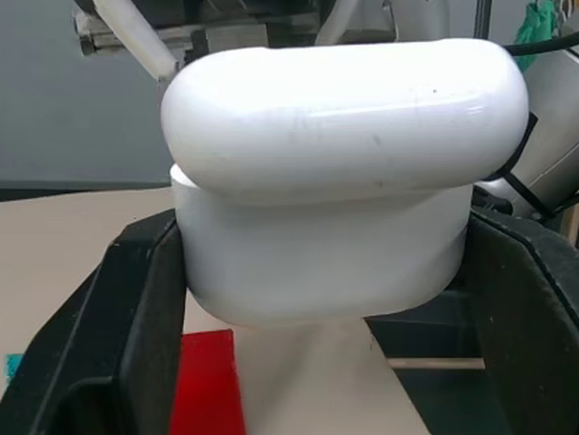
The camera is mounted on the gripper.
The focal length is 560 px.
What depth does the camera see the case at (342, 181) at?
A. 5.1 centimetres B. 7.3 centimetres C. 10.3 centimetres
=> B
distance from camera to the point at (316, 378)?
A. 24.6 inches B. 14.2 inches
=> B
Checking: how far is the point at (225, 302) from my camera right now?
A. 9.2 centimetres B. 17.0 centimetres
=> A
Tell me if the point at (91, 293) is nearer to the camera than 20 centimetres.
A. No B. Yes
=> B
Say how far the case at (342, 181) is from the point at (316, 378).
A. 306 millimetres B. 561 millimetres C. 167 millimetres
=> A
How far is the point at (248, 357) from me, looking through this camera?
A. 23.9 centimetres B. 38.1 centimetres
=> B
